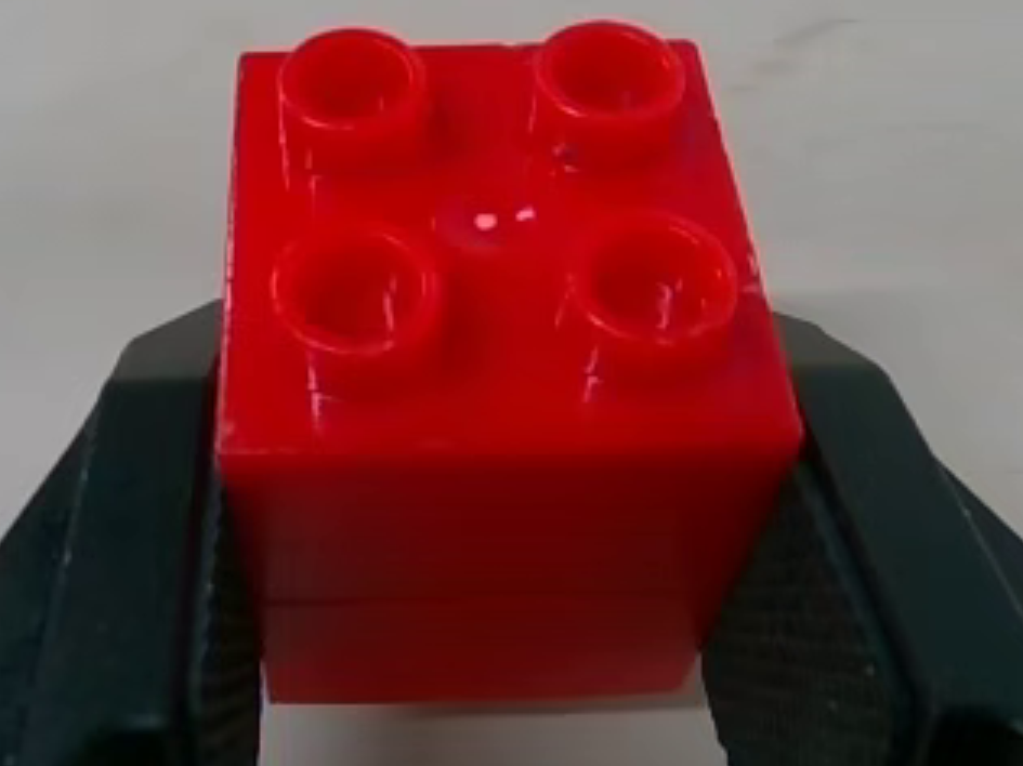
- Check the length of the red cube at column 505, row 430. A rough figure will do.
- 4 cm
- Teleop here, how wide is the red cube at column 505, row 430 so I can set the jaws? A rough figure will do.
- 3 cm
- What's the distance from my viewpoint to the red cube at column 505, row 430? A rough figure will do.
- 7 cm
